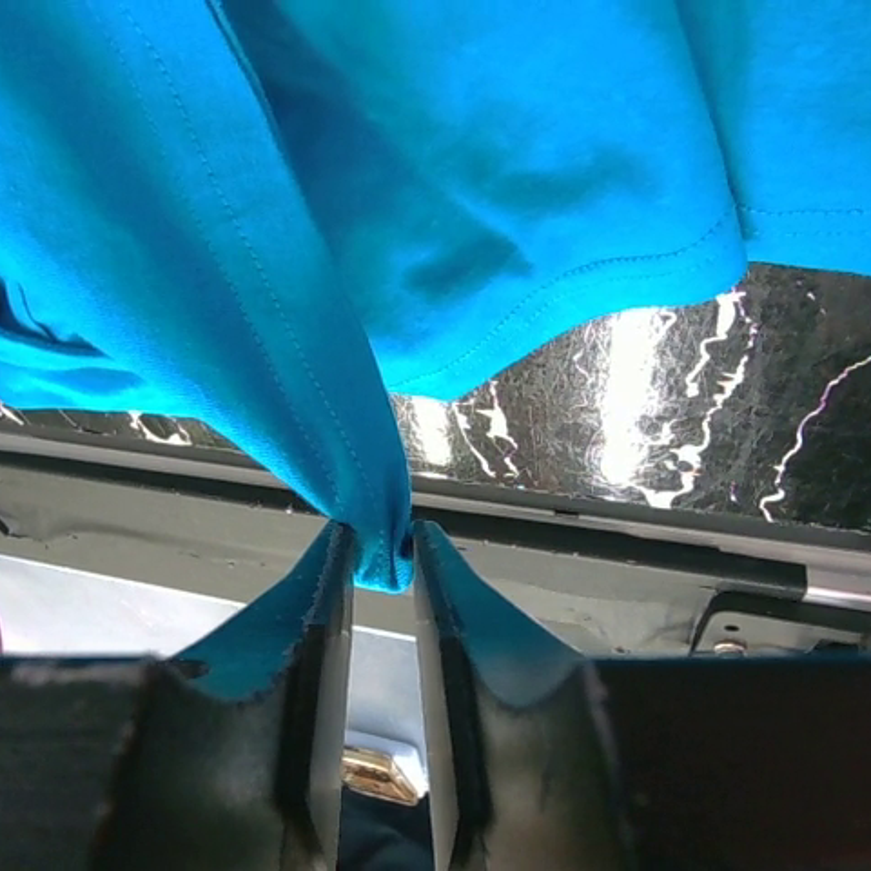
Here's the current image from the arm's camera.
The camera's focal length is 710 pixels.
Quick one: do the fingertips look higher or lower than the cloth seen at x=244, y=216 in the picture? lower
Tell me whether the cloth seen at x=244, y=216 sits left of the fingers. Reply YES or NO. YES
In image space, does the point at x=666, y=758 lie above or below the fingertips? below
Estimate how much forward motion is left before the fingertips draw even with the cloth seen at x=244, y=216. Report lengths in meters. roughly 0.04 m
